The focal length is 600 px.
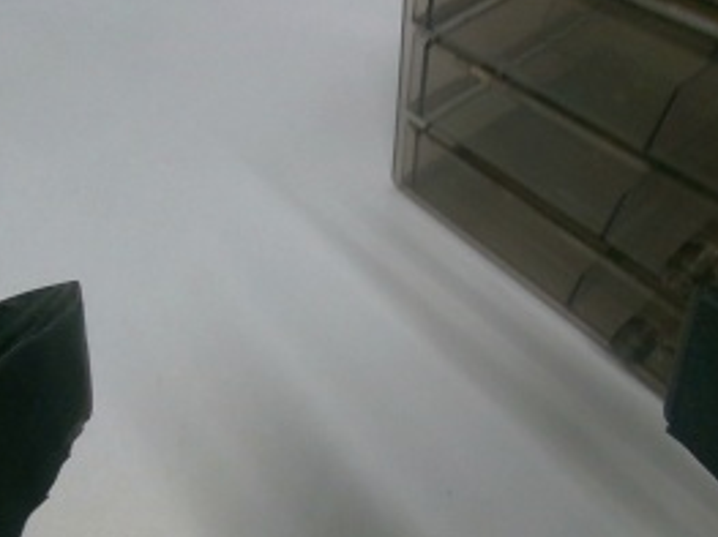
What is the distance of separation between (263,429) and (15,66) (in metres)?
0.243

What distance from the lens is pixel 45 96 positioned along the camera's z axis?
278 mm

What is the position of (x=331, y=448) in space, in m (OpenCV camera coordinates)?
(-0.008, 0.054, 0.176)

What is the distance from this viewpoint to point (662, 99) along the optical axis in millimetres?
137

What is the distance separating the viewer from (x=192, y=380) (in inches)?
7.44

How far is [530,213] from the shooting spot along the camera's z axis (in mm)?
188

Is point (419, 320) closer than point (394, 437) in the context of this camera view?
No

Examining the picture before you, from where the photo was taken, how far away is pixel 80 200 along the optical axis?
237 mm

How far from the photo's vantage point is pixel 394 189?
0.238 m

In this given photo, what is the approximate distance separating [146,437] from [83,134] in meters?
0.153

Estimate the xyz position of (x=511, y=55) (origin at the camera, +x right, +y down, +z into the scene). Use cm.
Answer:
(4.0, -5.7, 16.1)

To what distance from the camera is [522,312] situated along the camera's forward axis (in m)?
0.204

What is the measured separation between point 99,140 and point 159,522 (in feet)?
0.565

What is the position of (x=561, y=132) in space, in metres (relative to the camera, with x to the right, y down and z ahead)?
(0.054, -0.036, 0.163)

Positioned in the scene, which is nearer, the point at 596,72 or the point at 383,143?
the point at 596,72

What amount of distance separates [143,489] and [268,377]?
50 mm

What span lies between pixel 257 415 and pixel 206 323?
40mm

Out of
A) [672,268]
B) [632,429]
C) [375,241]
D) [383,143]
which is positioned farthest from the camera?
[383,143]

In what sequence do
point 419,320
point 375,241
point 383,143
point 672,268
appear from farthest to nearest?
point 383,143 > point 375,241 > point 419,320 > point 672,268

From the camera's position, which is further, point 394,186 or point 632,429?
point 394,186

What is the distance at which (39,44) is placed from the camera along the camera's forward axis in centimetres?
30.6

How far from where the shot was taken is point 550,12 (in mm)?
145

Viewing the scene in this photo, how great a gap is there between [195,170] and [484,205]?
121 mm
